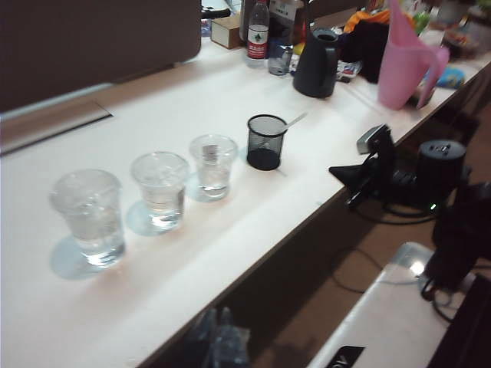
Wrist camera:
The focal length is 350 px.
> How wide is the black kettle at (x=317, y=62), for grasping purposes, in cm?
11.4 cm
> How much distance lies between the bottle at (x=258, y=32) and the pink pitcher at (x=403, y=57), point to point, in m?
0.454 m
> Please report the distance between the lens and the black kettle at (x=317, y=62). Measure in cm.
102.6 cm
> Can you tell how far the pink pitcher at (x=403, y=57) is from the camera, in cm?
98.8 cm
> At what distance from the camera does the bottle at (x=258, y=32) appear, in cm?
114.0 cm
